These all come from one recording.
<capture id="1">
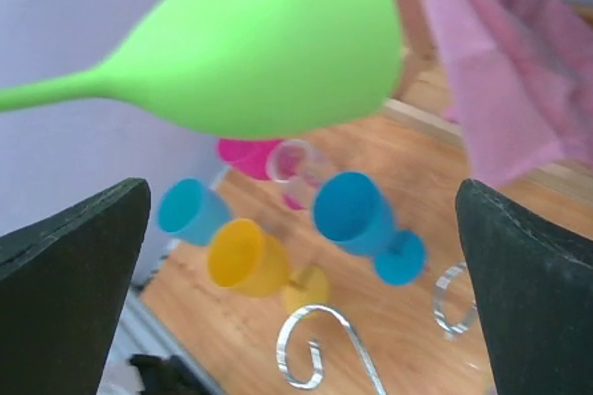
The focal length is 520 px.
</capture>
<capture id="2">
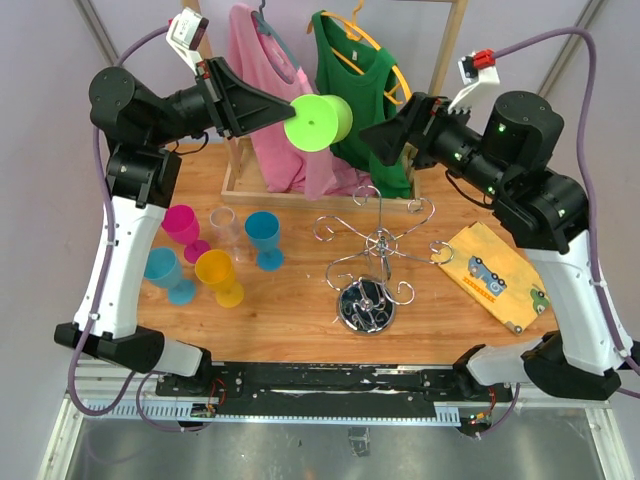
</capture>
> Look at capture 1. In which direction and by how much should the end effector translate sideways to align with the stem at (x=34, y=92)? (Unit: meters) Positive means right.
-0.095
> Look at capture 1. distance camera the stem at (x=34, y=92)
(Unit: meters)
0.181
